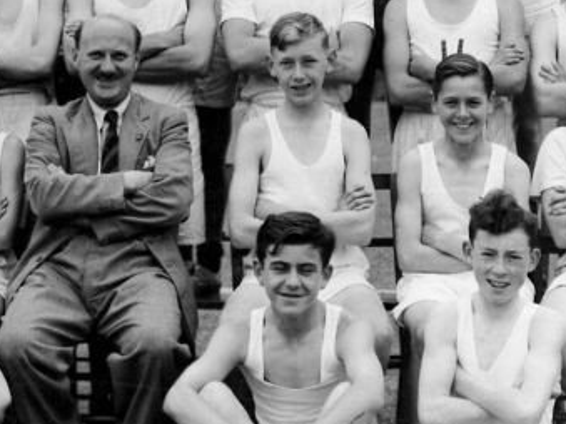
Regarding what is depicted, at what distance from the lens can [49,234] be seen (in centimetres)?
528

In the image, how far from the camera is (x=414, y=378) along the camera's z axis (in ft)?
17.0

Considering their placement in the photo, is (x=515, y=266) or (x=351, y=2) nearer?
(x=515, y=266)

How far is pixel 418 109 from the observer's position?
578 centimetres

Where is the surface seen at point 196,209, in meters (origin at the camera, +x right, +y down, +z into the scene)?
(-0.35, -0.01, 5.94)

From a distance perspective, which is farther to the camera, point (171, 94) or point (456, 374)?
point (171, 94)

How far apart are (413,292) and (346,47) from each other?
1.10 meters

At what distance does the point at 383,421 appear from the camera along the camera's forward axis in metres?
6.47

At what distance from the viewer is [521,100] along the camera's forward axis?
19.9ft

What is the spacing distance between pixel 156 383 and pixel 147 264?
19.6 inches

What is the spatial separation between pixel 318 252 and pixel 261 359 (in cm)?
42

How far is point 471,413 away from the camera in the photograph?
458 centimetres

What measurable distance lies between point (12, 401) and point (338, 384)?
1159 mm

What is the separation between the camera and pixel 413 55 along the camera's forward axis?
5.72 meters

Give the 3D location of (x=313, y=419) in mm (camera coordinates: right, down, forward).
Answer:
(96, 677, 4833)

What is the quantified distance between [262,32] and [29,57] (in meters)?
0.93

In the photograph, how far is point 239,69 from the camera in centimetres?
577

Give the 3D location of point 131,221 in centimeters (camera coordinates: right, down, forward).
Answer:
(-54, 3, 522)

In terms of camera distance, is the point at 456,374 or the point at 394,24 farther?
the point at 394,24

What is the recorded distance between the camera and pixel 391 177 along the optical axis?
580cm

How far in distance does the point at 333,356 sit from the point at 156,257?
2.73 feet
